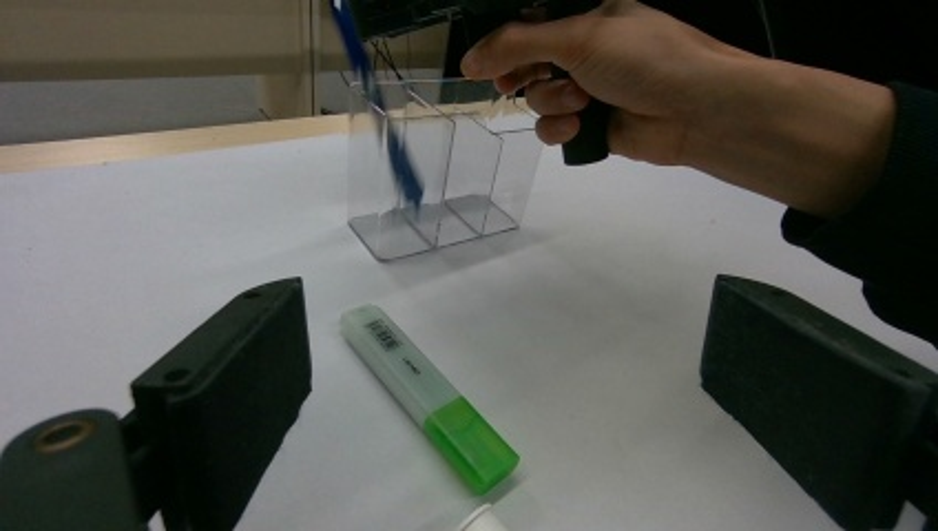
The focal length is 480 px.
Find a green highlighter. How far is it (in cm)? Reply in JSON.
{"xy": [474, 448], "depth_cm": 20.8}
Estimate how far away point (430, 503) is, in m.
0.20
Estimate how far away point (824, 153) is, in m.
0.20
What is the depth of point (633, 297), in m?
0.34
